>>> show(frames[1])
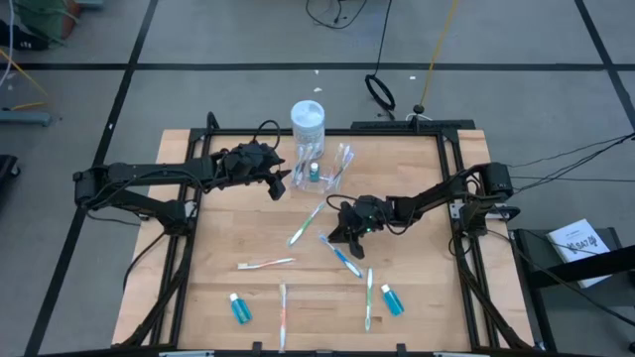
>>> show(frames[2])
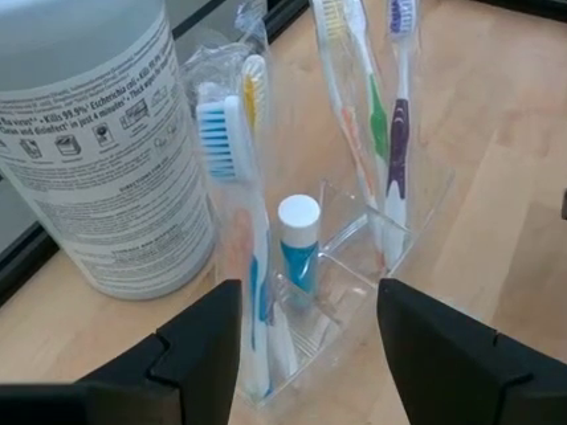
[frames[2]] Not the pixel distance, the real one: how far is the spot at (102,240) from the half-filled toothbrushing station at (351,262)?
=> 0.170 m
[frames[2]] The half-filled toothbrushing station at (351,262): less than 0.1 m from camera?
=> no
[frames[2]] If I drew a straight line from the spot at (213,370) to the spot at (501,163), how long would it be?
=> 0.359 m
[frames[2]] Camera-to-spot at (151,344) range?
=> 0.069 m
